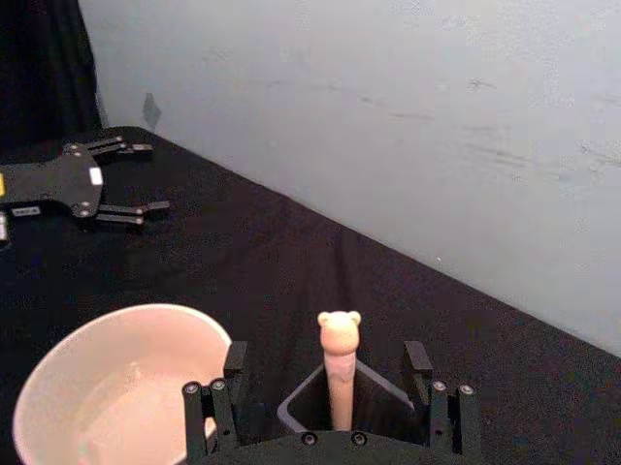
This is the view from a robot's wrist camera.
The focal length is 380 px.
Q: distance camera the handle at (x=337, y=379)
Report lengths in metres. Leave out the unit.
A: 0.19
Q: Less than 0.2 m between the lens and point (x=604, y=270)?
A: no
